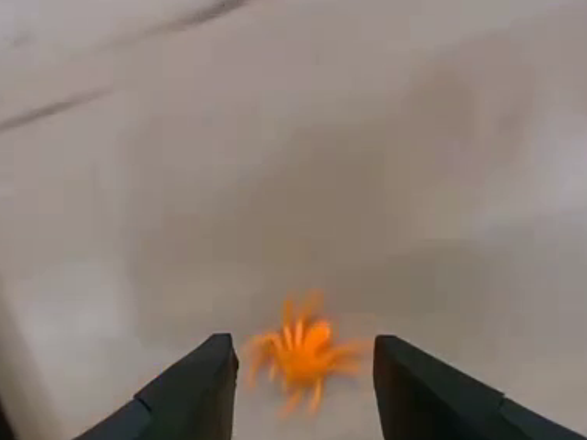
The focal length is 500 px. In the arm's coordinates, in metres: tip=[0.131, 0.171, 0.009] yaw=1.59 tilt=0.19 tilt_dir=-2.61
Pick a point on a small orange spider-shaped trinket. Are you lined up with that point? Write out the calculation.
Small orange spider-shaped trinket: pixel (301, 358)
Spot straight below the gripper: (312, 331)
Error right in the picture ≈ -0.002 m
Error up in the picture ≈ -0.007 m
Picture right, in the arm's axes = (cos(yaw), sin(yaw)) = (cos(1.59), sin(1.59)) = (-0.019, 1.000)
Picture up, in the arm's axes = (-sin(yaw), cos(yaw)) = (-1.000, -0.019)
Move = error right · picture right + error up · picture up = -0.002 · (-0.019, 1.000) + (-0.007) · (-1.000, -0.019) = (0.007, -0.002) m
New position = tip + move = (0.131, 0.171) + (0.007, -0.002) = (0.138, 0.169) m
Distance to move = √(0.007² + (-0.002)²) = 0.007 m
Lined up (within 0.02 m)? 0.007 < 0.02, so yes
